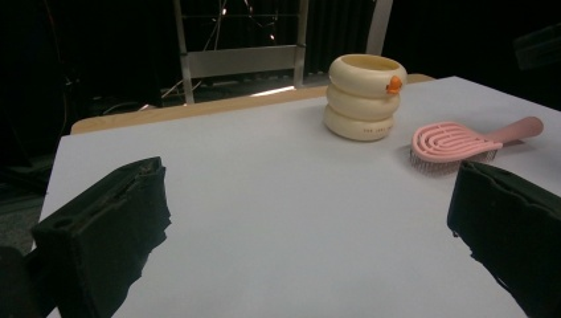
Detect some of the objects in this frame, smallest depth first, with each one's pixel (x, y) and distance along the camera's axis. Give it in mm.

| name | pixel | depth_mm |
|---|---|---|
| pink hair brush | [439, 147] | 344 |
| cream ceramic cup | [356, 74] | 358 |
| cream ceramic cup | [355, 106] | 375 |
| cream ceramic cup | [352, 129] | 392 |
| metal frame | [262, 58] | 1846 |

